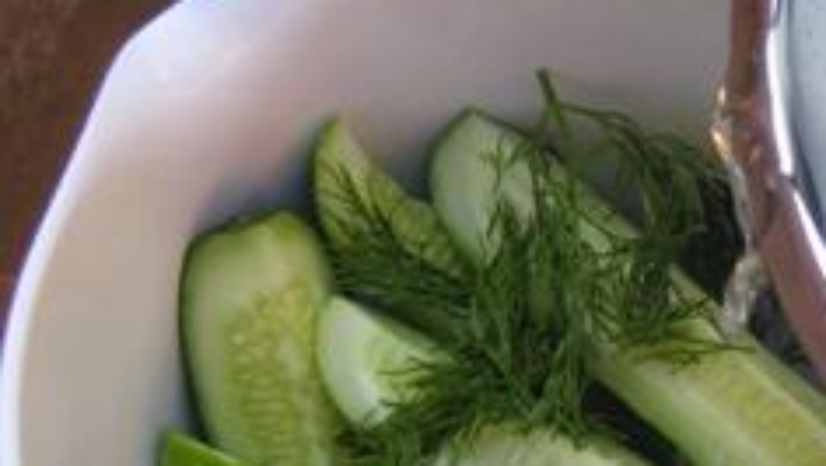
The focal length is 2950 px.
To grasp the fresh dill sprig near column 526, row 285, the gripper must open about 6.9 cm.
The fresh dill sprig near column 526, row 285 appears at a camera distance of 56.3 cm.
